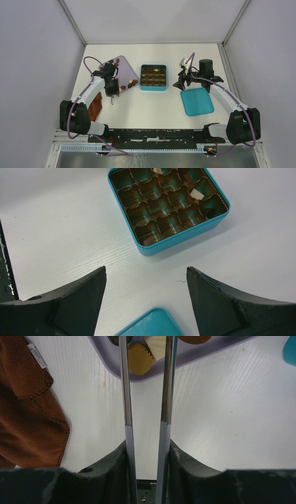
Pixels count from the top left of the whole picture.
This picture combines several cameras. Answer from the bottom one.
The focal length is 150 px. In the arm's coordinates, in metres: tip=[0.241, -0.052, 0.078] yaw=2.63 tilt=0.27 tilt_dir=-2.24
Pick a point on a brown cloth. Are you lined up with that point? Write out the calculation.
Brown cloth: pixel (28, 423)
Where the gripper would land: (146, 404)
Error right in the picture ≈ -0.148 m
Error up in the picture ≈ -0.008 m
Picture right, in the arm's axes = (cos(yaw), sin(yaw)) = (cos(2.63), sin(2.63)) = (-0.872, 0.490)
Picture up, in the arm's axes = (-sin(yaw), cos(yaw)) = (-0.490, -0.872)
Move = error right × picture right + error up × picture up = -0.148 × (-0.872, 0.490) + (-0.008) × (-0.490, -0.872) = (0.133, -0.066) m
Target = tip + move = (0.241, -0.052) + (0.133, -0.066) = (0.374, -0.118) m
Distance to move = √(0.133² + (-0.066)²) = 0.148 m
Lined up (within 0.02 m)? 0.148 ≥ 0.02, so no
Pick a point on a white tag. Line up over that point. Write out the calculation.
White tag: pixel (37, 356)
Where the gripper would land: (146, 404)
Error right in the picture ≈ -0.113 m
Error up in the picture ≈ 0.067 m
Picture right, in the arm's axes = (cos(yaw), sin(yaw)) = (cos(2.63), sin(2.63)) = (-0.872, 0.490)
Picture up, in the arm's axes = (-sin(yaw), cos(yaw)) = (-0.490, -0.872)
Move = error right × picture right + error up × picture up = -0.113 × (-0.872, 0.490) + 0.067 × (-0.490, -0.872) = (0.066, -0.114) m
Target = tip + move = (0.241, -0.052) + (0.066, -0.114) = (0.307, -0.166) m
Distance to move = √(0.066² + (-0.114)²) = 0.132 m
Lined up already (within 0.02 m)? 0.132 ≥ 0.02, so no
